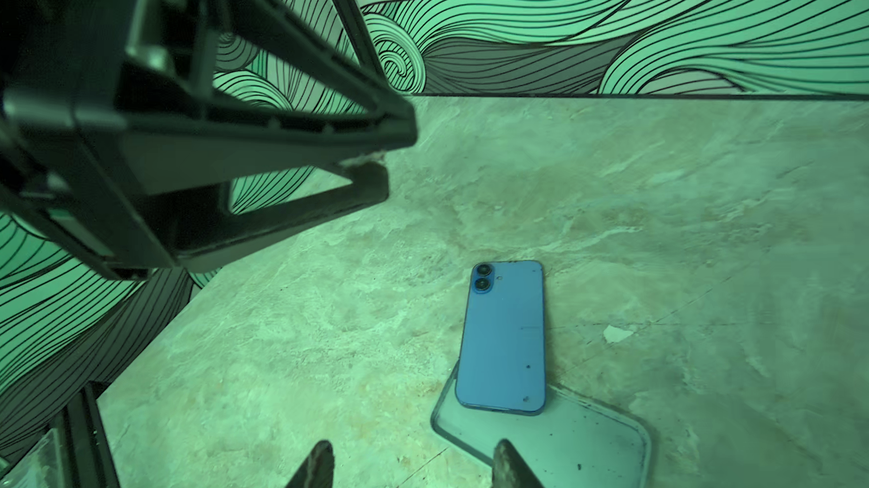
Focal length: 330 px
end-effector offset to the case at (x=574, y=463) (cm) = right 12.0 / down 13.8 / forward 9.2
